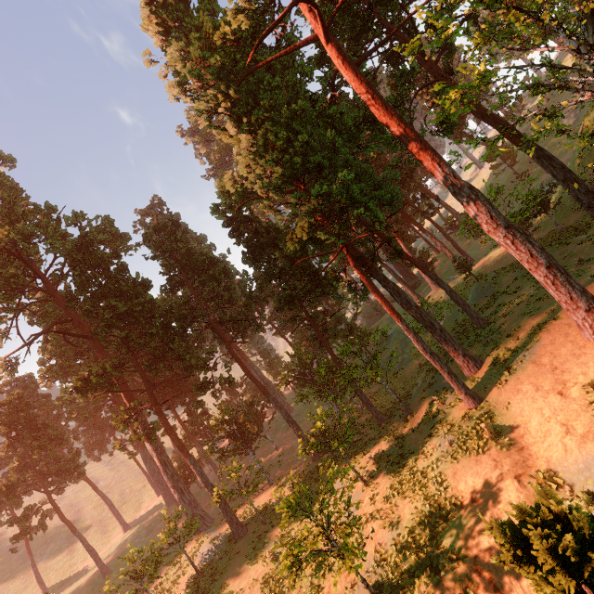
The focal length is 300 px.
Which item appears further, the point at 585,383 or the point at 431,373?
the point at 431,373

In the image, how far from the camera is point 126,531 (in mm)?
45125

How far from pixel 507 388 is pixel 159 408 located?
26.3 m

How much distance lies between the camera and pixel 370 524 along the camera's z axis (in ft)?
49.8

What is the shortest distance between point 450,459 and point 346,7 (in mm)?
26206

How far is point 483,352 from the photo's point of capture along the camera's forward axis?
20.0 metres

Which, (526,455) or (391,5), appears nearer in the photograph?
(526,455)

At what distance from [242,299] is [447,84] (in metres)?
38.4

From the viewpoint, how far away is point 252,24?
1820 cm

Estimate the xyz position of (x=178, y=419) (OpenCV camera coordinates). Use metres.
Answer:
(-16.21, 16.72, 40.69)

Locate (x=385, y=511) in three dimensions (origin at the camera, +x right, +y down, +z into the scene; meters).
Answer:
(4.52, 10.96, 15.15)

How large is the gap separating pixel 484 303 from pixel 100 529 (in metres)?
69.4

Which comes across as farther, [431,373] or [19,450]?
[19,450]

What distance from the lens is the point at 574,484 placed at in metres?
9.96

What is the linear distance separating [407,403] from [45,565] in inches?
2565

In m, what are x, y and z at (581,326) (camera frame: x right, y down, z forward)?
(13.04, 1.34, 13.61)

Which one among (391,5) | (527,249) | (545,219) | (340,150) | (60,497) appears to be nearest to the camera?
(527,249)

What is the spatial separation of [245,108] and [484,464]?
2219cm

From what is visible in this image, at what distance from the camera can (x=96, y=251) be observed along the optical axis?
28031 mm

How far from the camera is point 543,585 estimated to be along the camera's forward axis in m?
4.51

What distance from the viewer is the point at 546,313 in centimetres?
1775

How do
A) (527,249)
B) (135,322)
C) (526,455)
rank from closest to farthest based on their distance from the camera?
(526,455) → (527,249) → (135,322)

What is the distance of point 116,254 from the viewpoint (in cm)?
3012
